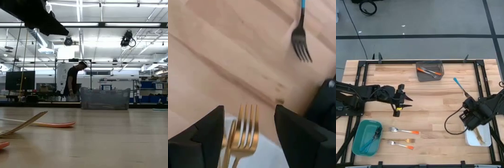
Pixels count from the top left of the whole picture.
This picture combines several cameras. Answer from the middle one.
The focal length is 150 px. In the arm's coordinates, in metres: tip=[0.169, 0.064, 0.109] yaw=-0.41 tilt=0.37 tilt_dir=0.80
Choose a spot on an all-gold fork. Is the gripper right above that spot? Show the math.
All-gold fork: pixel (245, 126)
Going straight down, the gripper lands at: (232, 95)
Gap right in the image ≈ 0.004 m
Gap up in the image ≈ -0.025 m
Image right, in the arm's axes = (cos(yaw), sin(yaw)) = (cos(-0.41), sin(-0.41)) = (0.917, -0.399)
Image up, in the arm's axes = (-sin(yaw), cos(yaw)) = (0.399, 0.917)
Move = gap right · image right + gap up · image up = 0.004 · (0.917, -0.399) + (-0.025) · (0.399, 0.917) = (-0.006, -0.025) m
New position = tip + move = (0.169, 0.064) + (-0.006, -0.025) = (0.163, 0.039) m
Distance to move = √((-0.006)² + (-0.025)²) = 0.026 m
Lined up (within 0.02 m)? 0.026 ≥ 0.02, so no
